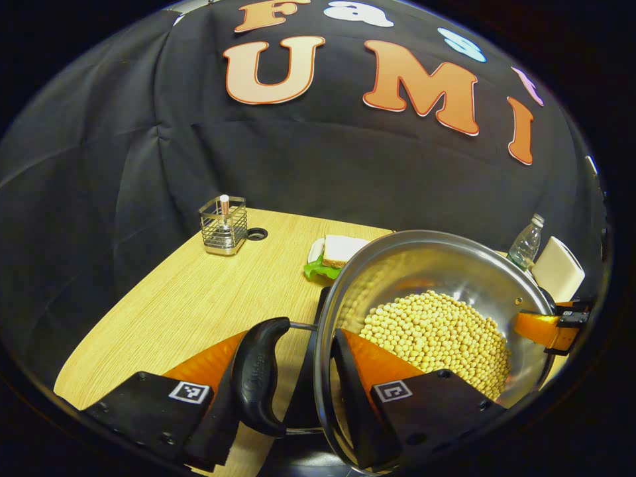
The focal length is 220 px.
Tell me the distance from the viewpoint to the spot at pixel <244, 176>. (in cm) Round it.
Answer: 67 centimeters
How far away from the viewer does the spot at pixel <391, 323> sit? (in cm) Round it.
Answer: 18 centimeters
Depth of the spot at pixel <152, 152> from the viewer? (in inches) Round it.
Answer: 19 inches
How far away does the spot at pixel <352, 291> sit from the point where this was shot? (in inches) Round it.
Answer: 7 inches
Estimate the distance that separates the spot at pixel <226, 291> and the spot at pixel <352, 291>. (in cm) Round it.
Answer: 24 centimeters
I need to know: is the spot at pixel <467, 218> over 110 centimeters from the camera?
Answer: no
